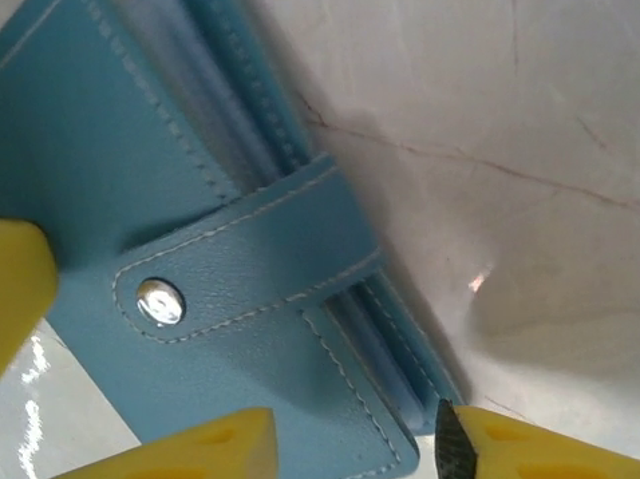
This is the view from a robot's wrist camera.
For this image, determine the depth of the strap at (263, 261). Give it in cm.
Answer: 8.8
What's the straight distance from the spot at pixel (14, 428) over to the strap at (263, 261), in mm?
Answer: 166
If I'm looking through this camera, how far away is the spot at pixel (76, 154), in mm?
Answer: 94
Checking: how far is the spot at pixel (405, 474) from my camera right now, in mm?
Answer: 100
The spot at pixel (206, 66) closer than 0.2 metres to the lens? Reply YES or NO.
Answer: YES
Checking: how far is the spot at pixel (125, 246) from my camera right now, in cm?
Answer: 10.0
